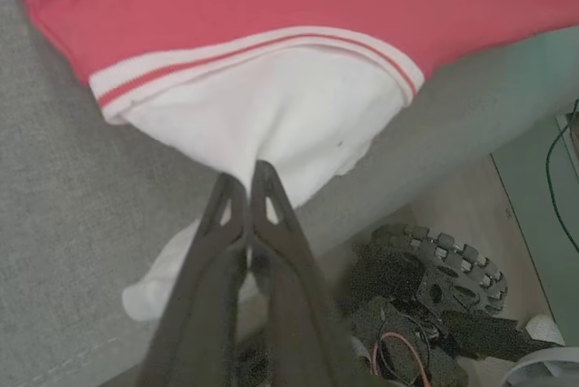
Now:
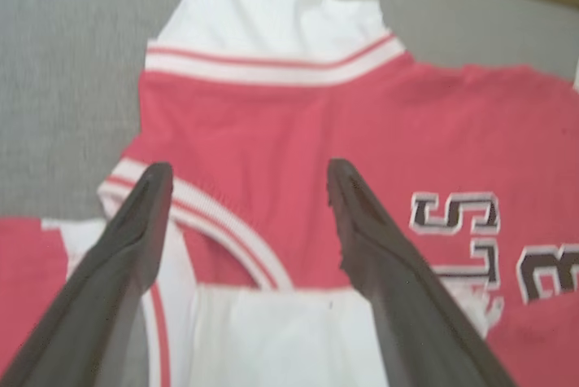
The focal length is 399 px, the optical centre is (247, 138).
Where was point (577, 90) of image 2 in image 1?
out of view
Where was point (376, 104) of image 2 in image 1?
out of view
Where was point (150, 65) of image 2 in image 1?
out of view
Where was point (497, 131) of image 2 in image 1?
out of view
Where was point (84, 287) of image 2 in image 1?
on the gripper
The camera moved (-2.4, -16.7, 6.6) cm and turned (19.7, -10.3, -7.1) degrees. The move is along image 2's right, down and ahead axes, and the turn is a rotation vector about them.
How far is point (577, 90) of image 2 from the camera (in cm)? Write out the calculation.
Same point in image 1: out of view, so can't triangulate
Estimated depth ~ 33.5 cm
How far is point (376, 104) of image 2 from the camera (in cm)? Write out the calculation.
Same point in image 1: out of view, so can't triangulate
Estimated depth ~ 24.1 cm
